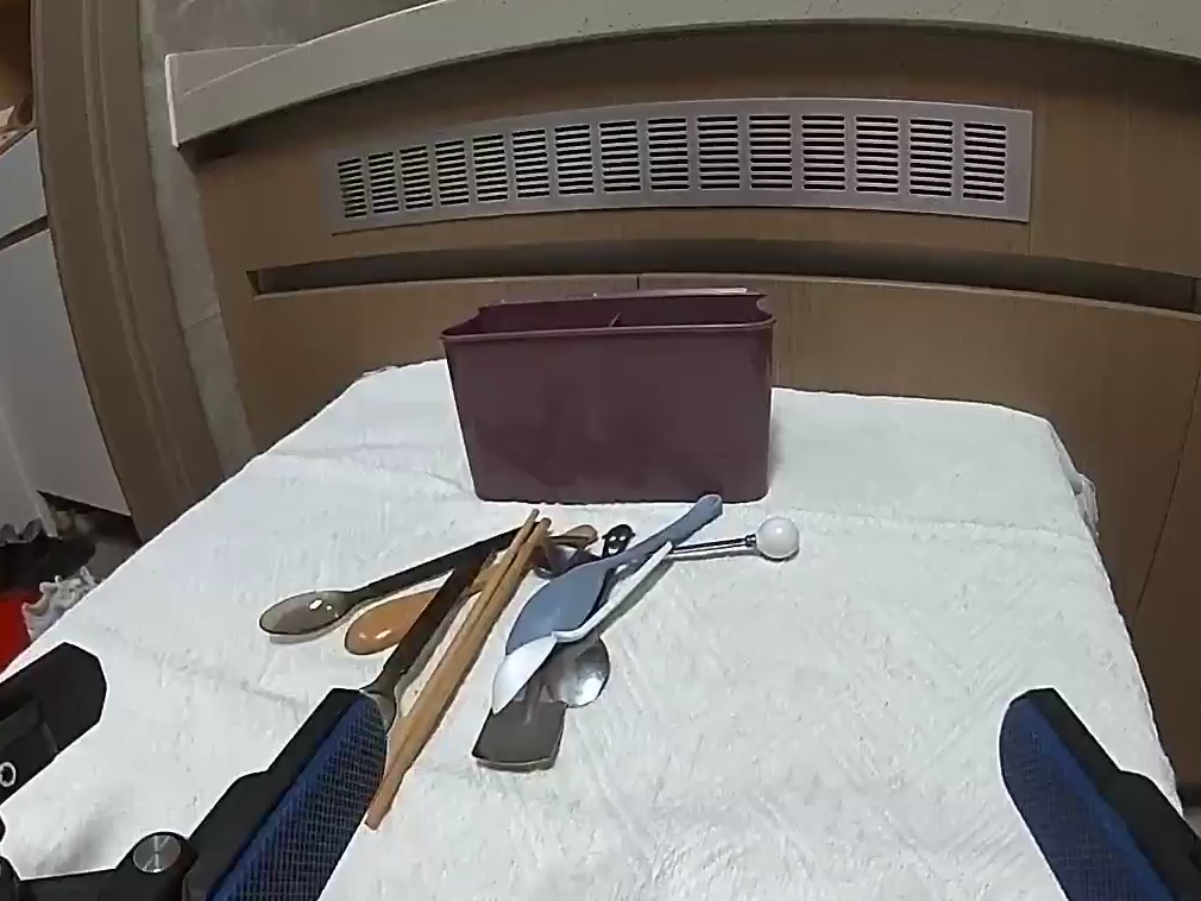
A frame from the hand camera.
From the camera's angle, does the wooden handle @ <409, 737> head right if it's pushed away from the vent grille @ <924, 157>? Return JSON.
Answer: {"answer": "no"}
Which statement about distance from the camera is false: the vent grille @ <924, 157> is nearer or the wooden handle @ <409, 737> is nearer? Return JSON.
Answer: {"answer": "the vent grille is nearer"}
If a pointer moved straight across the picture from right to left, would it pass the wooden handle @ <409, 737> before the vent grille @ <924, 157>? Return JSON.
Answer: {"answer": "no"}
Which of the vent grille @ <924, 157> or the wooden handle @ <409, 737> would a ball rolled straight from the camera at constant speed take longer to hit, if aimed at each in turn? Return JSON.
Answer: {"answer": "the vent grille"}
